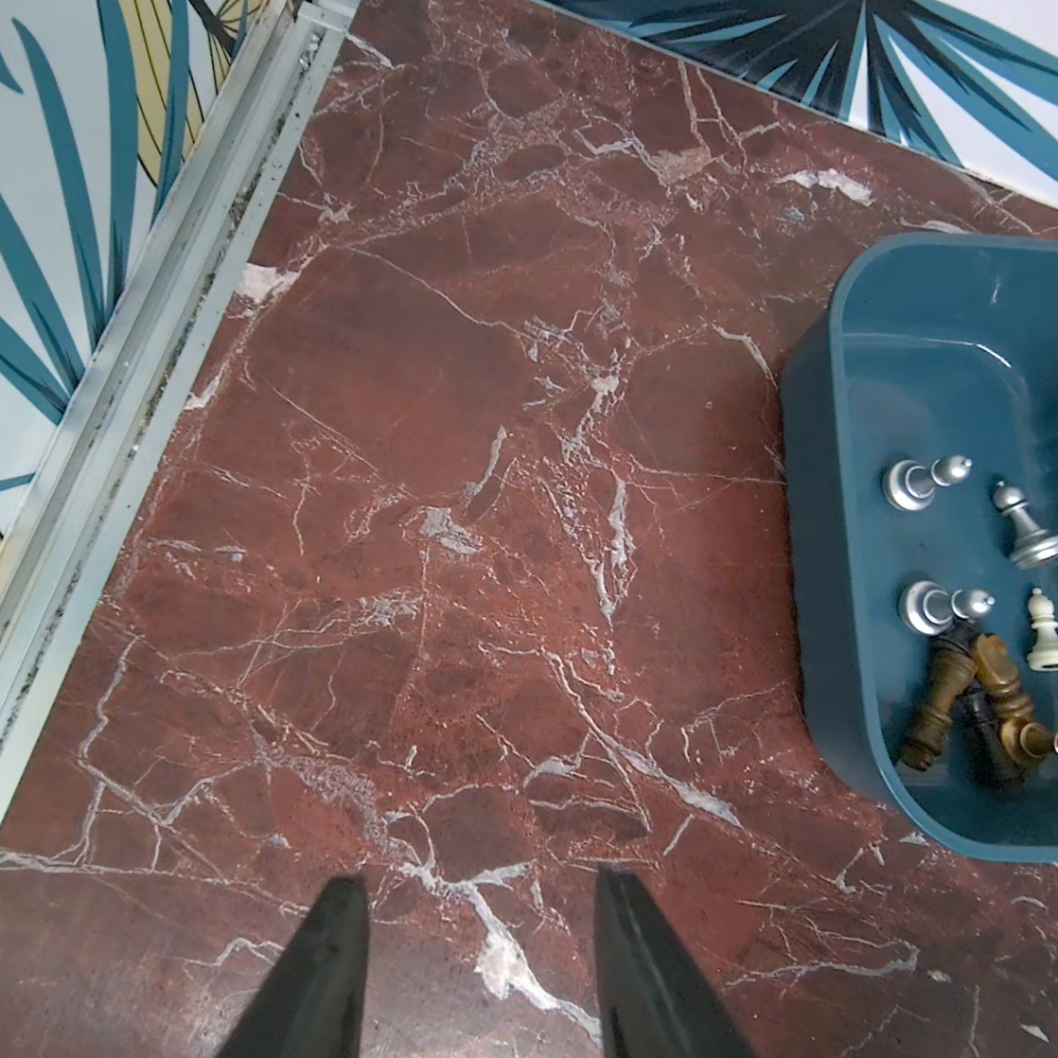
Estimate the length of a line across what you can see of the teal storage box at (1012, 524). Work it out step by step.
Actual size ≈ 24.8 cm
Edge pixels: (989, 236), (1041, 861)
Size in pixels = sqrt((1041 - 989)^2 + (861 - 236)^2) = 627 px
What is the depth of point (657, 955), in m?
0.07
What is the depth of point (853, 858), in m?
0.30
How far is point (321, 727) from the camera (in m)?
0.29
